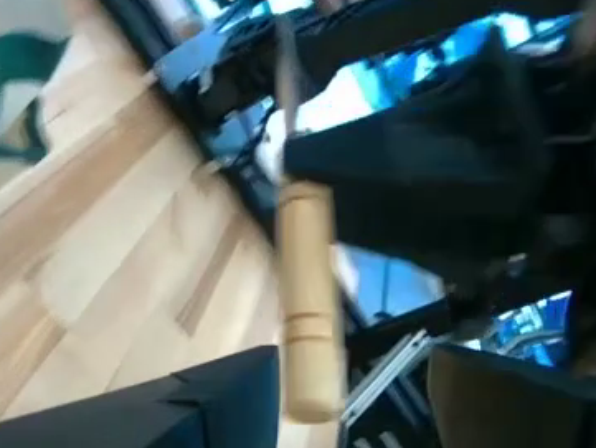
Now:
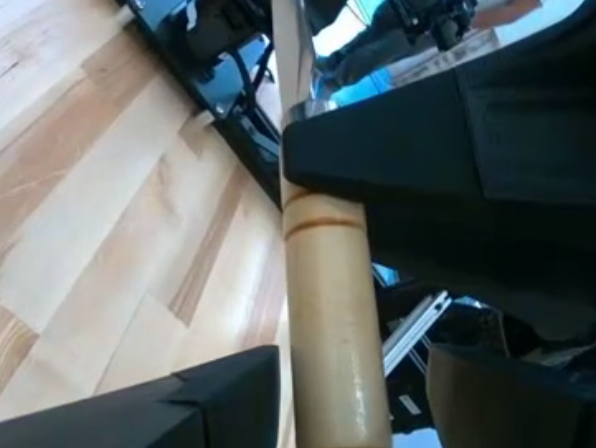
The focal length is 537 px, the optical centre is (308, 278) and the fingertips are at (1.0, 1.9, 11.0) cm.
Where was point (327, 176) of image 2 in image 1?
[309, 168]
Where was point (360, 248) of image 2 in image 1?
[329, 216]
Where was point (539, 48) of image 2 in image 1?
[427, 102]
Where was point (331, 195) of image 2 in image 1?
[310, 180]
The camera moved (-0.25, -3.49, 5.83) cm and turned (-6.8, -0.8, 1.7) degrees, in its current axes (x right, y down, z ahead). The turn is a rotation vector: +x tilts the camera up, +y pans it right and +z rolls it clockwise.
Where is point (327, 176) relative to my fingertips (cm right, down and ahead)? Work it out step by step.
In image 1: (309, 168)
Lens distortion: small
Corrected for the turn = (309, 168) rotated by (6.8, 0.8, -1.7) degrees = (312, 100)
Shift in y = 100 - 176 = -76 px
Pixels from centre = 100 - 278 = -178 px
Depth = (focal length * move down - pixels from centre * move ahead) / shift = (537 * (-3.49) - (-178) * 5.83) / (-76) = (-1874.13 - (-1037.74)) / (-76) = -836.39 / (-76) = 11.0 cm
Right of the camera = (x - centre x) * depth / focal length = (327 - 308) * 11.0 / 537 = 0.4 cm
Down from the camera = (y - centre y) * depth / focal length = (176 - 278) * 11.0 / 537 = -2.1 cm
From the fingertips = (right, down, depth) - fingertips = (0.4, -2.1, 11.0) - (1.0, 1.9, 11.0) = (-0.6, -4.0, 0.0) cm
If I closed now, would that point be between the fingertips? no
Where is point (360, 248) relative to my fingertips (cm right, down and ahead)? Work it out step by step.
In image 1: (329, 216)
Lens distortion: small
Corrected for the turn = (329, 216) rotated by (6.8, 0.8, -1.7) degrees = (334, 149)
Shift in y = 149 - 248 = -99 px
Pixels from centre = 149 - 278 = -129 px
Depth = (focal length * move down - pixels from centre * move ahead) / shift = (537 * (-3.49) - (-129) * 5.83) / (-99) = (-1874.13 - (-752.07)) / (-99) = -1122.06 / (-99) = 11.3 cm
Right of the camera = (x - centre x) * depth / focal length = (360 - 308) * 11.3 / 537 = 1.1 cm
Down from the camera = (y - centre y) * depth / focal length = (248 - 278) * 11.3 / 537 = -0.6 cm
From the fingertips = (right, down, depth) - fingertips = (1.1, -0.6, 11.3) - (1.0, 1.9, 11.0) = (0.1, -2.5, 0.3) cm
If I closed now, would that point be between the fingertips? no
